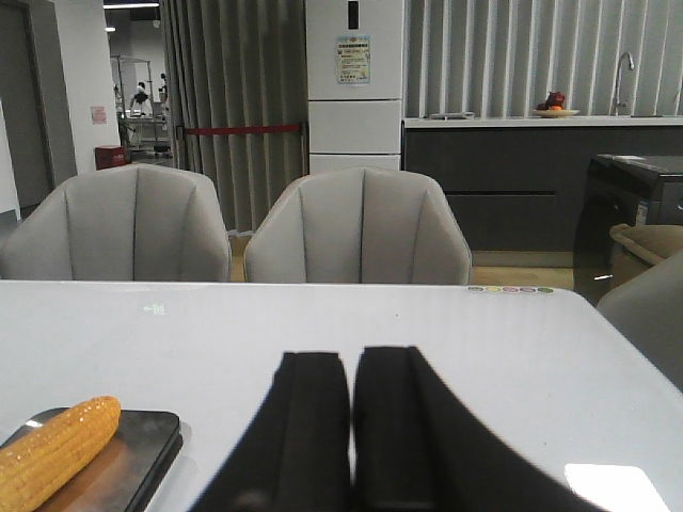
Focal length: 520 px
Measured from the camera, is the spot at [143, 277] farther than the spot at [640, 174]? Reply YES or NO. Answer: NO
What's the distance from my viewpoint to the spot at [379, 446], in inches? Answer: Roughly 3.3 inches from the viewpoint.
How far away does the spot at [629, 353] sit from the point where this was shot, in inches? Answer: That's 25.8 inches.
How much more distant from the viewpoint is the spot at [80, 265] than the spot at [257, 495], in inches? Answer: It's 44.3 inches deeper.
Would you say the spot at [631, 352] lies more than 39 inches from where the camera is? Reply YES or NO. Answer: NO
